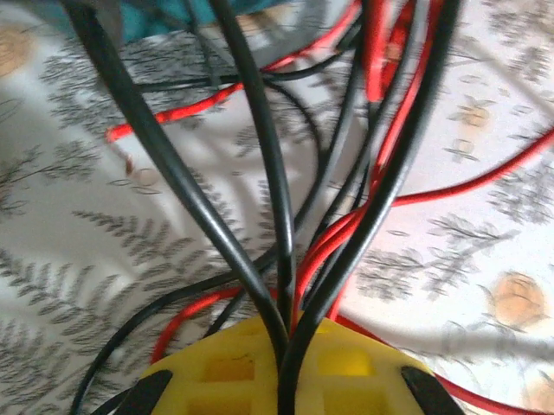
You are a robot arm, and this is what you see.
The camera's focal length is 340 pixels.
more distant: the surface at (271, 324) or the surface at (209, 82): The surface at (209, 82)
est. distance the surface at (271, 324) to the surface at (299, 24): 12.6 cm
the surface at (276, 100) observed depth: 13.3 cm
